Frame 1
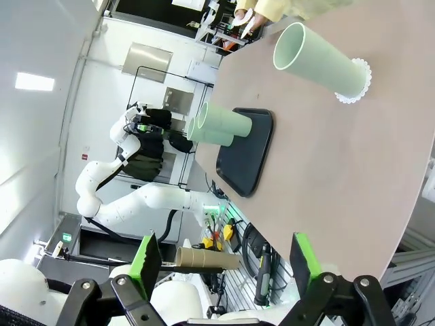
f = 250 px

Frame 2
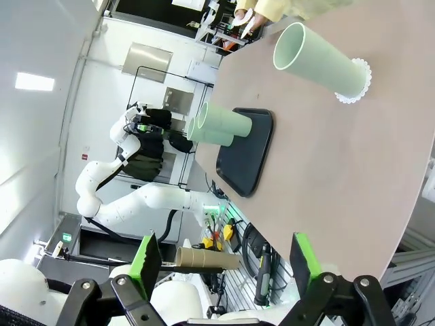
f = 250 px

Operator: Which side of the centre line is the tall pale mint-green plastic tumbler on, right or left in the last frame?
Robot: Right.
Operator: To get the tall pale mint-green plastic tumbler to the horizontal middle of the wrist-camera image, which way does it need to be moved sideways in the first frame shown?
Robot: Left.
